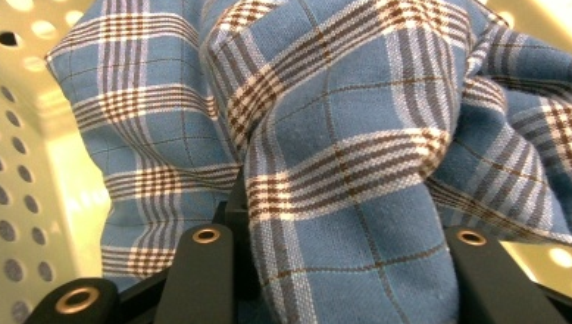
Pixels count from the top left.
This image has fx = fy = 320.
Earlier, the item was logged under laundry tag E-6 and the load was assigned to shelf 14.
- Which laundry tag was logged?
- Tag E-6.
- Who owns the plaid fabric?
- Can't tell from the photo.
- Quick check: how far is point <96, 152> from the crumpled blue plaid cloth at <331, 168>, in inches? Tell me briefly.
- Straight line: 3.6 inches.
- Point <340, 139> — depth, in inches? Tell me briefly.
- 2.4 inches from the camera.
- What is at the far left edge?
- A yellow container side with holes.
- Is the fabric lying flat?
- No, the fabric is crumpled and folded.
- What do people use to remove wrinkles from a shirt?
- An iron or a steamer.
